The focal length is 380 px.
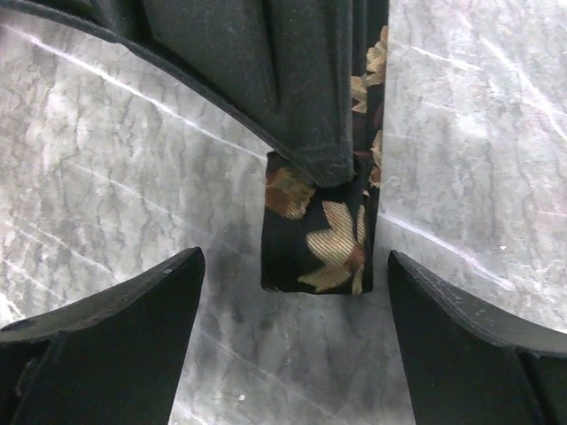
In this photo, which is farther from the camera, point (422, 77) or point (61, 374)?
point (422, 77)

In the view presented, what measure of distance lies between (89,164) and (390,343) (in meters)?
0.152

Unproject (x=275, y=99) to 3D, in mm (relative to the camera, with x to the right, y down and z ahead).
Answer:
(-2, -35, 118)

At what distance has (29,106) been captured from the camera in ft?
0.621

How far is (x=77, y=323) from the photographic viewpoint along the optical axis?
80 mm

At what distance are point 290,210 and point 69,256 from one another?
0.105 metres

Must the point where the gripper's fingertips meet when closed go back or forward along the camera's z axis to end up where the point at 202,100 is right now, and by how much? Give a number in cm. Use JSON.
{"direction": "forward", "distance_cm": 2.8}

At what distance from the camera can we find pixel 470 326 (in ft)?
0.250

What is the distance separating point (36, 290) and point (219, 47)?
134 mm

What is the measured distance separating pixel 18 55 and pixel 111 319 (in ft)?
0.576

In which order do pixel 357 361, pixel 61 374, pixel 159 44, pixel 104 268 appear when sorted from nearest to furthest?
pixel 61 374, pixel 159 44, pixel 357 361, pixel 104 268

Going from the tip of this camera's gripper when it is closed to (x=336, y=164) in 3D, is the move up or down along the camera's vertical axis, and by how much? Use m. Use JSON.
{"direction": "up", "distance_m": 0.035}

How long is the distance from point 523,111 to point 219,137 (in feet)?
0.432

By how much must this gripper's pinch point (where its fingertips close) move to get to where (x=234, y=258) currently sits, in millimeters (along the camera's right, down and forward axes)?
(-25, 1, 12)

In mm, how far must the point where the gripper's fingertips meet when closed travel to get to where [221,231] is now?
36

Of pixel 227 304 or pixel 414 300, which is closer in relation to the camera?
pixel 414 300

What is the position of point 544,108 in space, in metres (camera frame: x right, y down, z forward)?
(0.111, -0.044, 0.154)

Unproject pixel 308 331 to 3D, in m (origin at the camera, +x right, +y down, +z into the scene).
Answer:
(0.010, 0.047, 0.151)

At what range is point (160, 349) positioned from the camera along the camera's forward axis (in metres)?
0.111

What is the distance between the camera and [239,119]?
0.399ft

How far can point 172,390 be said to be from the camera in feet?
0.397

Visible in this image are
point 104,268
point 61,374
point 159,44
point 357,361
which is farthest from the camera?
point 104,268

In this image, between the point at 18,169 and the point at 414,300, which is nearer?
the point at 414,300

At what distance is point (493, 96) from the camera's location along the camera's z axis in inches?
6.21

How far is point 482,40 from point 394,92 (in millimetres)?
46

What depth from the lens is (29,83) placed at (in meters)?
0.192

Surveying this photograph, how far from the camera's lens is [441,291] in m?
0.099
